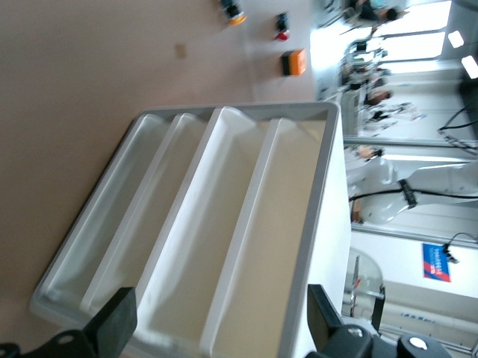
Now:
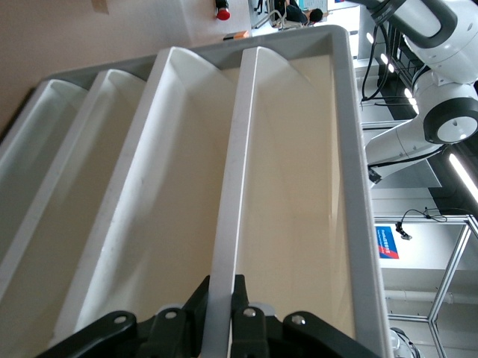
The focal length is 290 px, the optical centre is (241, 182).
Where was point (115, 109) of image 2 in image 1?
[183, 141]
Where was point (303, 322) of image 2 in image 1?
on the gripper
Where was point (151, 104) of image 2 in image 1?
[205, 148]
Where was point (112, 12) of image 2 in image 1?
[188, 55]
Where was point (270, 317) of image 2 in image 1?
on the gripper
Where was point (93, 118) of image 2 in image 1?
[170, 147]
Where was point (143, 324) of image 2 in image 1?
on the gripper
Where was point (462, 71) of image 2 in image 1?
out of view
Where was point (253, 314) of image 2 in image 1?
on the gripper
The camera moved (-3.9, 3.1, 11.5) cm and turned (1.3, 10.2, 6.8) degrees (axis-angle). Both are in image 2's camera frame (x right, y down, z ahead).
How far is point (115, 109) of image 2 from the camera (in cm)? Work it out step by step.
Match in image 1: (183, 141)
Lens distortion: small
Corrected for the turn = (183, 141) rotated by (-1.3, -10.2, -6.8) degrees = (123, 156)
Disparity in y = 156 - 109 = 47 px
Pixels from centre = 156 - 182 = -26 px
Depth = (focal length * move down - pixels from centre * move ahead) / disparity = (290 * 3.1 - (-26) * 11.5) / 47 = (899 - (-299)) / 47 = 1198 / 47 = 25.5 cm
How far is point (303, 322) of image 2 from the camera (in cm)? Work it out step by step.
Match in image 1: it moves with the camera, so can't triangulate
Estimated depth ≈ 10.8 cm
